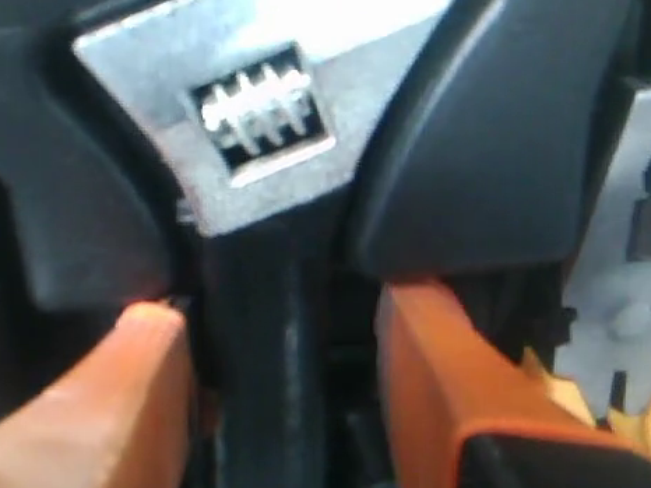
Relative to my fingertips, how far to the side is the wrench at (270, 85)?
I'd say 3 millimeters to the left.

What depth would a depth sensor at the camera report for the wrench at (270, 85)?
The depth is 85 millimeters.

